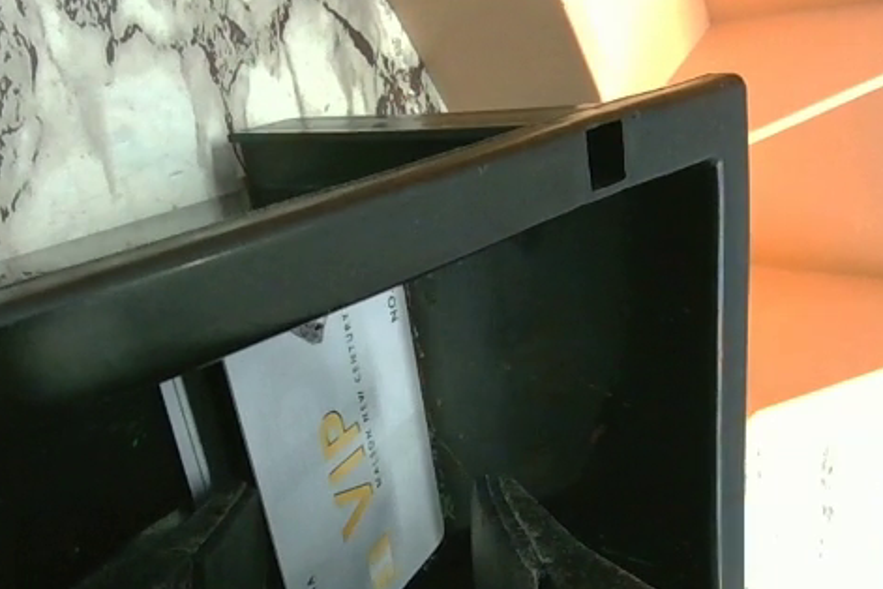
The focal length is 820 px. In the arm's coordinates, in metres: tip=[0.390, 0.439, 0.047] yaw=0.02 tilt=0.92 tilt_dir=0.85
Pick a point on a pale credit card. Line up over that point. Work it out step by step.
Pale credit card: at (329, 398)
Where the gripper would land: (329, 472)
Gap right in the image ≈ 0.000 m
Gap up in the image ≈ 0.015 m
Image right, in the arm's axes = (cos(yaw), sin(yaw)) = (cos(0.02), sin(0.02)) = (1.000, 0.020)
Image up, in the arm's axes = (-sin(yaw), cos(yaw)) = (-0.020, 1.000)
Move = gap right · image right + gap up · image up = 0.000 · (1.000, 0.020) + 0.015 · (-0.020, 1.000) = (0.000, 0.015) m
Goal = tip + move = (0.390, 0.439) + (0.000, 0.015) = (0.390, 0.454) m
Length of the move = √(0.000² + 0.015²) = 0.015 m
Lined up before moving (within 0.02 m)? 0.015 < 0.02, so yes
